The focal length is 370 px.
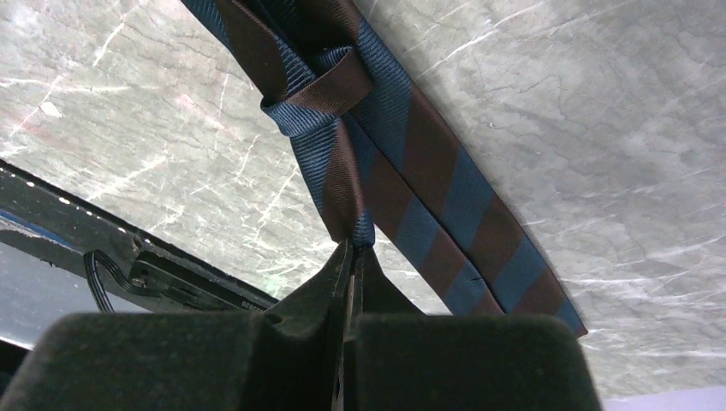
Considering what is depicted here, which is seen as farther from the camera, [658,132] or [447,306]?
[447,306]

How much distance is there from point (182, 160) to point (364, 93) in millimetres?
116

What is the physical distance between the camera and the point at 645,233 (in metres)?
0.166

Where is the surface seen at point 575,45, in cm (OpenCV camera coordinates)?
(6.5, -5.0, 11.7)

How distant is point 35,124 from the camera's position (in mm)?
195

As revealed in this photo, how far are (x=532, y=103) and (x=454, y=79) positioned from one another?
30mm

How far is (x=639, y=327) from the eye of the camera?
0.719 ft

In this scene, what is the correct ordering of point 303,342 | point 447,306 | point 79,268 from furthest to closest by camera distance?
point 79,268, point 447,306, point 303,342

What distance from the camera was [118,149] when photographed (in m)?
0.196

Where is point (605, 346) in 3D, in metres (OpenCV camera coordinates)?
(0.156, 0.094, 0.243)

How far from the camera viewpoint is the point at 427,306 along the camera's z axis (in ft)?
0.823

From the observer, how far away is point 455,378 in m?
0.030

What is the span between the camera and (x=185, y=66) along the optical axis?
0.151 meters

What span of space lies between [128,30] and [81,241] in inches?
8.18

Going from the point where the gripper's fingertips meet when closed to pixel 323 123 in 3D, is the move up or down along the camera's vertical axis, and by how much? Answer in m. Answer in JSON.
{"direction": "up", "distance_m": 0.045}

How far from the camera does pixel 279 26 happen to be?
4.94 inches

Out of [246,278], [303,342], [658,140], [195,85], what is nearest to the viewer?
[303,342]

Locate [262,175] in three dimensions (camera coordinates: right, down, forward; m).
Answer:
(-0.055, -0.014, 0.190)

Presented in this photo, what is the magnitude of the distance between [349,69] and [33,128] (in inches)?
7.51

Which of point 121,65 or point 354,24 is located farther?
point 121,65

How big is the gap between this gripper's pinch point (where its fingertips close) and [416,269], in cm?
7.3

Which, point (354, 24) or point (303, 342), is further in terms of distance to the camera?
point (354, 24)

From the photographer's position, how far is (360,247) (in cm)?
13.4

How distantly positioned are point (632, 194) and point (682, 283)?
0.239 ft

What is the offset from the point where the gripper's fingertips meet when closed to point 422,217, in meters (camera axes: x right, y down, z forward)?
(0.031, -0.012, 0.030)

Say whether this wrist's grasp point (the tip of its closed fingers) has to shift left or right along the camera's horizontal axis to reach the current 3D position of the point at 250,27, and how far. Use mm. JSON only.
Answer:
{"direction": "left", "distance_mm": 32}
